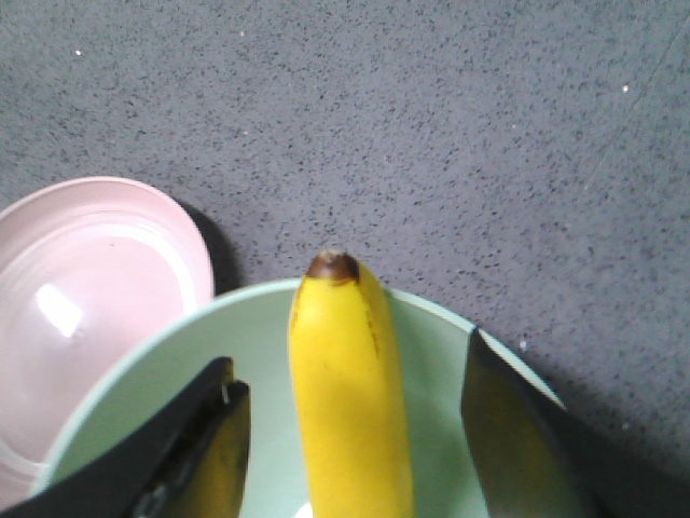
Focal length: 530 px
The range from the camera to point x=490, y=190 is 12.2 in.
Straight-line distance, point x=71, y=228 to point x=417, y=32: 10.7 in.
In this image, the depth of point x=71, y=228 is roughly 13.9 in.
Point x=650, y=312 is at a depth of 10.4 in.
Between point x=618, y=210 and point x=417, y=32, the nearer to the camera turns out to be point x=618, y=210.
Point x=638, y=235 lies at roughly 11.1 in from the camera.
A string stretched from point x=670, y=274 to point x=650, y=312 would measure 0.9 in.
